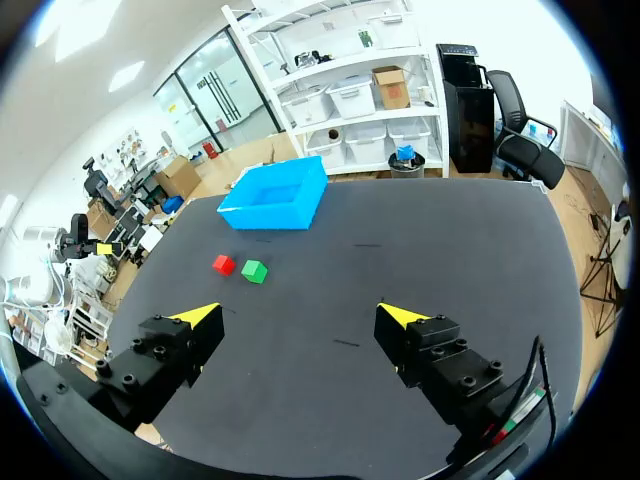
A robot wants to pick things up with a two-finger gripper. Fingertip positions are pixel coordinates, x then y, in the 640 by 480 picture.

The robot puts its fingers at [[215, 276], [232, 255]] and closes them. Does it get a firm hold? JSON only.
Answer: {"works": true}

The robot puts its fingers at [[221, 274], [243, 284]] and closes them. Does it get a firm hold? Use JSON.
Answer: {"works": false, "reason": "finger_hits_object"}

